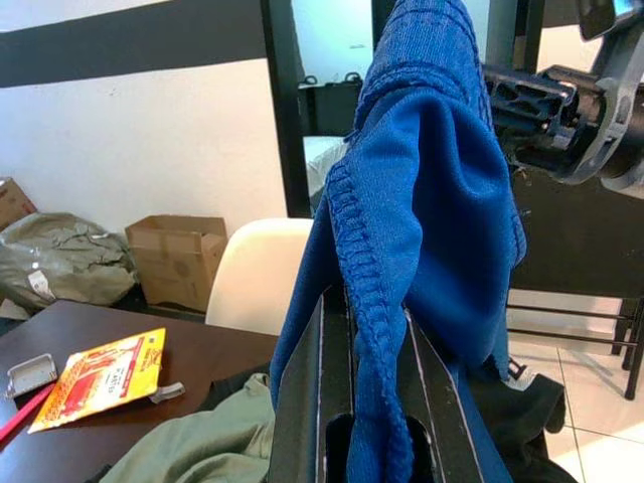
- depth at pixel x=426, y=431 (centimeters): 6.1
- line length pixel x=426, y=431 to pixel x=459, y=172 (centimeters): 6.1
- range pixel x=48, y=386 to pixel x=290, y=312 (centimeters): 54.6
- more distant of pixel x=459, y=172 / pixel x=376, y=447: pixel x=459, y=172
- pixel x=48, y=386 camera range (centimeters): 50.2
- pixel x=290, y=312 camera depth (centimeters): 10.4
